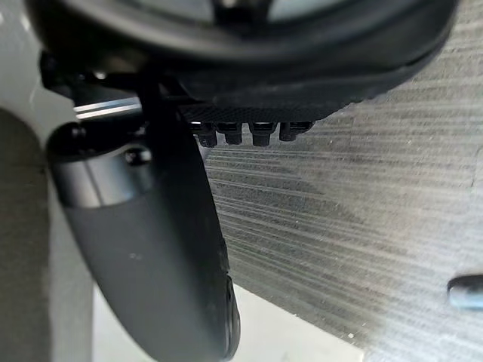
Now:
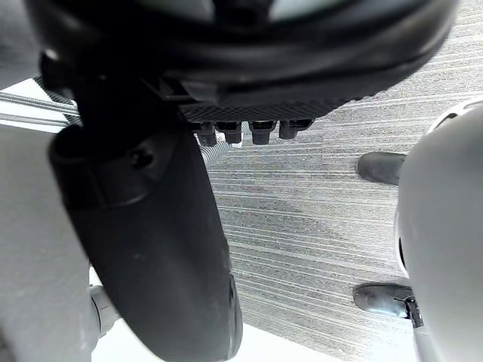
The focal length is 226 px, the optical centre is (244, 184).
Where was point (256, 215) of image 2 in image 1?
[278, 195]
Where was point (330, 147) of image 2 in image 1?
[359, 130]
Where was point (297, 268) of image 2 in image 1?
[314, 250]
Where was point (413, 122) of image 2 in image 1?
[453, 105]
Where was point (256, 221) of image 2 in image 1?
[279, 200]
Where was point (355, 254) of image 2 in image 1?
[376, 240]
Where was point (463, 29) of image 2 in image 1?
out of view
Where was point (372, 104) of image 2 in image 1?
[408, 86]
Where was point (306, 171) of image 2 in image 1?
[333, 153]
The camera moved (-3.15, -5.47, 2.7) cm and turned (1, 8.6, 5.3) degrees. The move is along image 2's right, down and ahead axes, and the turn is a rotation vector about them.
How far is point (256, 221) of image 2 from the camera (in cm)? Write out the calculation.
Match in image 1: (279, 200)
Lens distortion: small
With the camera's turn undone = (279, 200) rotated by (-1, -8.6, -5.3) degrees = (246, 202)
Shift in y = 202 - 221 = -19 px
Pixels from centre = 202 - 184 = 18 px
Depth = (focal length * move down - pixels from centre * move ahead) / shift = (226 * (-5.47) - 18 * 2.7) / (-19) = (-1236.22 - 48.6) / (-19) = -1284.82 / (-19) = 67.6 cm
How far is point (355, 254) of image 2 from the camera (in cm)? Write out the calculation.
Match in image 1: (376, 240)
Lens distortion: small
With the camera's turn undone = (376, 240) rotated by (-1, -8.6, -5.3) degrees = (339, 230)
Shift in y = 230 - 254 = -24 px
Pixels from centre = 230 - 184 = 46 px
Depth = (focal length * move down - pixels from centre * move ahead) / shift = (226 * (-5.47) - 46 * 2.7) / (-24) = (-1236.22 - 124.2) / (-24) = -1360.42 / (-24) = 56.7 cm
